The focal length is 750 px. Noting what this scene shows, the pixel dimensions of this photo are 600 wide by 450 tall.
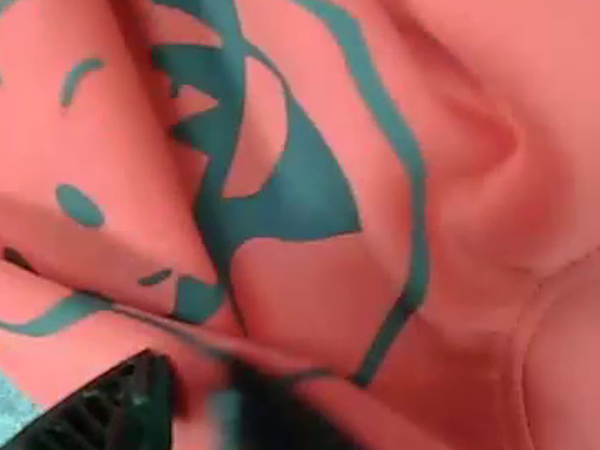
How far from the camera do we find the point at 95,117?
127 mm

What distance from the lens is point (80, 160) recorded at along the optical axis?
5.13 inches

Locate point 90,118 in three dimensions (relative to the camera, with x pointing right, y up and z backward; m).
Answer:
(-0.036, 0.018, -0.127)

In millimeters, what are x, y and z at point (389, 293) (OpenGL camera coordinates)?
(16, -12, -140)

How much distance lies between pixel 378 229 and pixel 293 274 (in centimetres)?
1.8

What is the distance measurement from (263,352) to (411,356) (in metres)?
0.03

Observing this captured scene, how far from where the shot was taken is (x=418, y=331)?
14.3 centimetres

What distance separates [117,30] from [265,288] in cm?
5.3

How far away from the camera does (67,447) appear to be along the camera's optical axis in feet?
0.33

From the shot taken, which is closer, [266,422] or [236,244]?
[266,422]

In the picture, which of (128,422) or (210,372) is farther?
(210,372)

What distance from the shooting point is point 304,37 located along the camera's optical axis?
12.1 centimetres

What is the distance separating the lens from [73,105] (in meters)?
0.13

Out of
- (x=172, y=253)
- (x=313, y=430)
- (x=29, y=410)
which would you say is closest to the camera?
(x=313, y=430)

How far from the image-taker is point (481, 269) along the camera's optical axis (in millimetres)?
134

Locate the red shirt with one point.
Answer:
[499, 85]

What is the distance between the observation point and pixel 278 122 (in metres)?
0.13

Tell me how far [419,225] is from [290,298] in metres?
0.03
